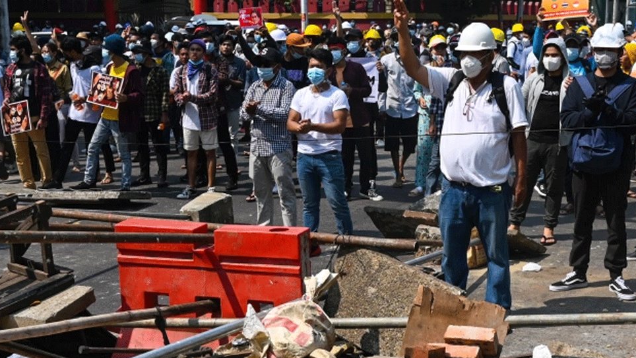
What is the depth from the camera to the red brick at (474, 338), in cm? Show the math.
Edges: (443, 337), (499, 342)
Physical size across the view ~ 27.5 cm
Size in the image = sqrt((499 - 443)**2 + (342 - 337)**2) = 56 px
Focal length ~ 1000 px
Depth = focal length * physical size / size in the image = 1000 * 27.5 / 56 = 491.1 cm
